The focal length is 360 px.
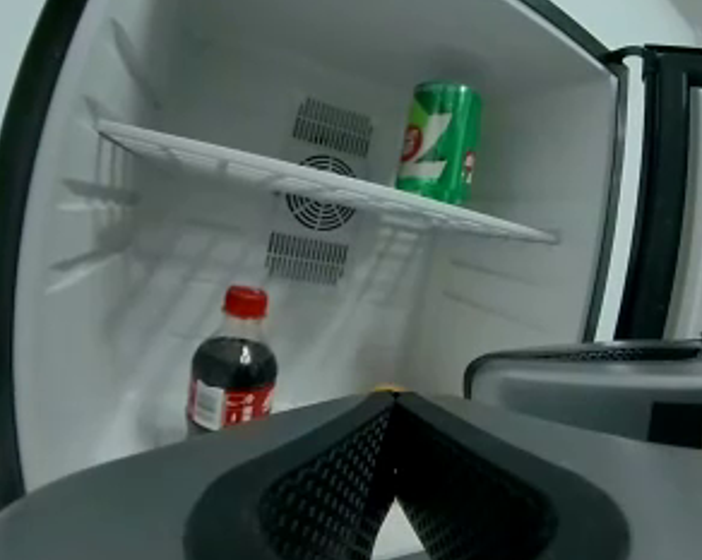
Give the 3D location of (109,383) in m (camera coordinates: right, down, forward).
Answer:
(-0.214, 0.097, 0.300)

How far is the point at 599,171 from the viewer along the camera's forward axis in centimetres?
26.0

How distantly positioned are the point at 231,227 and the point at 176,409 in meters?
0.202

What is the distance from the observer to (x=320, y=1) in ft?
0.754

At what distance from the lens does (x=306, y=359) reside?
416 millimetres

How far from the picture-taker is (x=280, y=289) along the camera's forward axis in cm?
39.1

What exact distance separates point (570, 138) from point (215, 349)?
34.6 centimetres

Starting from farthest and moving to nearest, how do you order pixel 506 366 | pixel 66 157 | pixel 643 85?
pixel 643 85
pixel 66 157
pixel 506 366

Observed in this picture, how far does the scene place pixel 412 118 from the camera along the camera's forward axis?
0.285 m

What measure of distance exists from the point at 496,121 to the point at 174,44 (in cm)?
33.5

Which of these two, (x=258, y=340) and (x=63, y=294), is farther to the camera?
(x=258, y=340)

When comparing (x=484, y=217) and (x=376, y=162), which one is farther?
(x=376, y=162)

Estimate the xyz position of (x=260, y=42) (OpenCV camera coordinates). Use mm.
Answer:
(-94, -227, 303)

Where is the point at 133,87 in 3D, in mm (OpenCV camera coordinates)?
(-143, -116, 196)

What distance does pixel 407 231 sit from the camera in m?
0.432

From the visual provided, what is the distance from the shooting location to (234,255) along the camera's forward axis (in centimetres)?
36.7

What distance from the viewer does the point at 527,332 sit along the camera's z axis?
32.4cm

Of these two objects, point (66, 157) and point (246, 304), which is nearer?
point (66, 157)

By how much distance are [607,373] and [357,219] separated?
0.333 m

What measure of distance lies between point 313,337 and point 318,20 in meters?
0.323

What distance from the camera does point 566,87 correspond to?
27.4 cm

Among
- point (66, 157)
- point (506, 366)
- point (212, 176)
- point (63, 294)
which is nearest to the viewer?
point (506, 366)

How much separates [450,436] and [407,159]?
249mm
